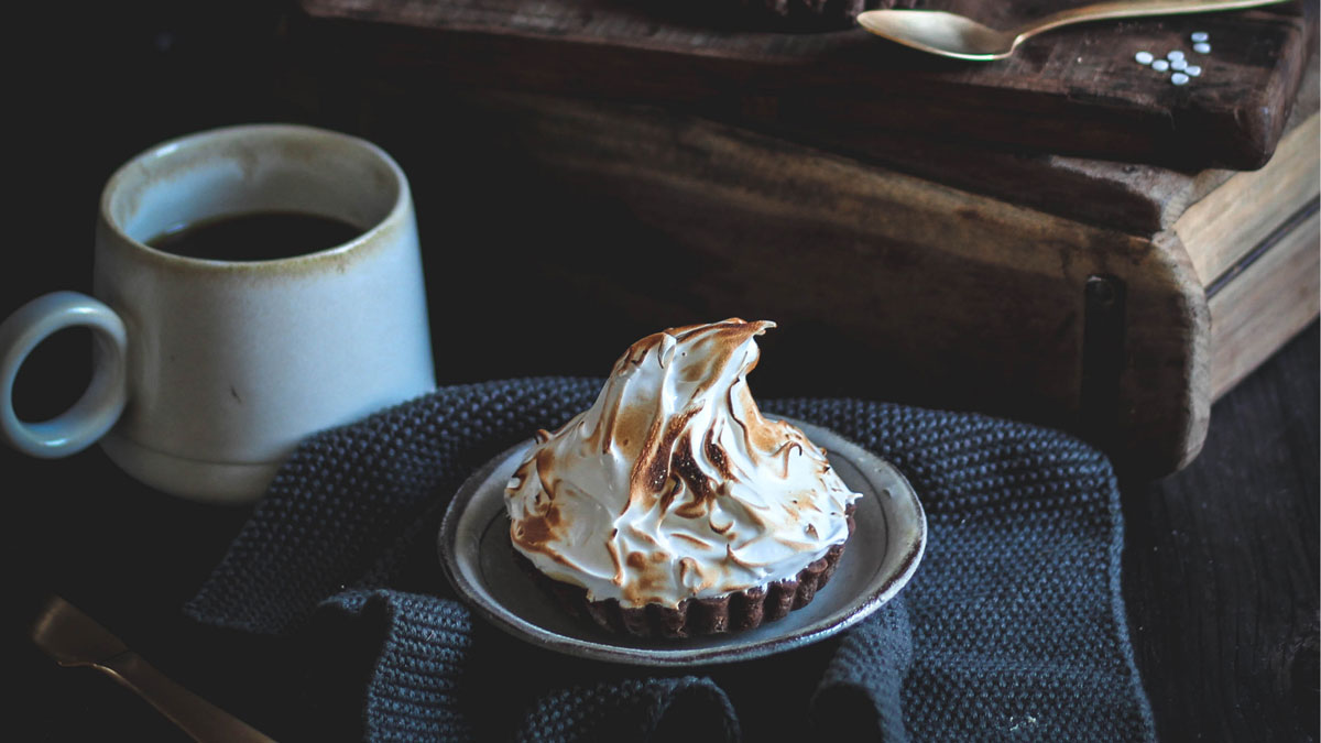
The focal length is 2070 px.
Input: Let me know the depth of pixel 1244,62. I need it in mm. Just the number.
Output: 601
Input: What's the distance to the chocolate tart crust at 696,610 from the camera position (mm)? Just the number.
Output: 515
Input: Could you estimate how far the tartlet at 679,496 is from the camera (mm)? Just the number.
Output: 525
